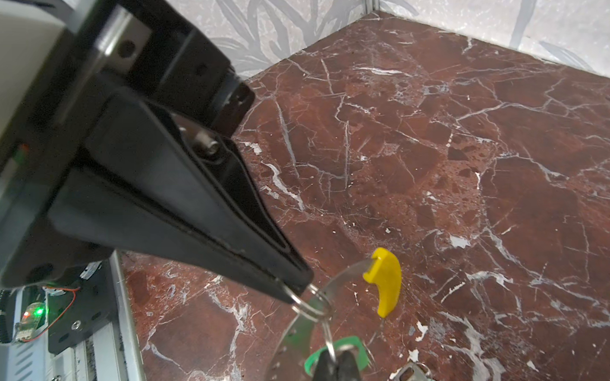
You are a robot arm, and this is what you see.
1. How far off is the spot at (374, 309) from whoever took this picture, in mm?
285mm.
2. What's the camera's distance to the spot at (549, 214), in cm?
29.6cm.
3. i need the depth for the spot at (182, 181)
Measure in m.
0.094m.
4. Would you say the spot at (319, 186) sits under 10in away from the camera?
No.
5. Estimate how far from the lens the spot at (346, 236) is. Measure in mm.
347mm.
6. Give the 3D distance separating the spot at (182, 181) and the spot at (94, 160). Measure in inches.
1.2in.
